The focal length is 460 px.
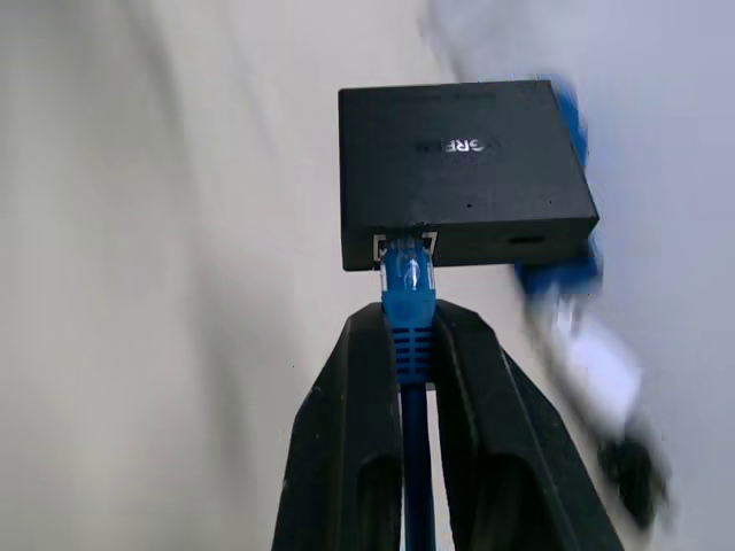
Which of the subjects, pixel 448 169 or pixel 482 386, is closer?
pixel 482 386

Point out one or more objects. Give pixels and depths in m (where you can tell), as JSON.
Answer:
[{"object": "blue Ethernet cable", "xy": [404, 287]}, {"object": "small black box", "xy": [459, 171], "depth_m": 0.099}]

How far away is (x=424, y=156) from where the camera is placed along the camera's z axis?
0.329 ft

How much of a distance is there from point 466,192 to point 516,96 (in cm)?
3.3

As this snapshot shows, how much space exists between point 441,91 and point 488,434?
0.084 meters

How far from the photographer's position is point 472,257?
108 mm

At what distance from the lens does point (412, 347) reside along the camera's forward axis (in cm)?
8.4

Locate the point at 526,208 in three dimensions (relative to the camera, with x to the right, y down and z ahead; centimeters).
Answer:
(3.3, -1.4, 9.6)

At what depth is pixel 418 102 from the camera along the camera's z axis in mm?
109

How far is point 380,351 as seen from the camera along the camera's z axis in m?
0.072

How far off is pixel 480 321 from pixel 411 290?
0.014 meters

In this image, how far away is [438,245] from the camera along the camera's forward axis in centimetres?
10.2

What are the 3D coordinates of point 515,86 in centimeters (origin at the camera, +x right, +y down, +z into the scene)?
(3.7, -4.7, 11.4)

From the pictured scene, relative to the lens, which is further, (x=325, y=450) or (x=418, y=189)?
(x=418, y=189)

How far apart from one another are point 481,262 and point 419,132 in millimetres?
34

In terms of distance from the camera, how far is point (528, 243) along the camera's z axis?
0.103 metres

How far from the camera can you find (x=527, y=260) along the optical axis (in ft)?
0.359
